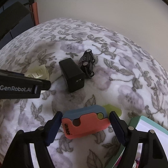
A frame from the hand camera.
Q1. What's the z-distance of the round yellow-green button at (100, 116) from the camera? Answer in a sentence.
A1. The camera's distance to the round yellow-green button at (100, 116) comes out to 0.107 m.

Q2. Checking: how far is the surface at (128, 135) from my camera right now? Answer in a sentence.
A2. From where the picture was taken, the surface at (128, 135) is about 0.057 m away.

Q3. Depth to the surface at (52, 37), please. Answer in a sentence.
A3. The camera's distance to the surface at (52, 37) comes out to 0.268 m.

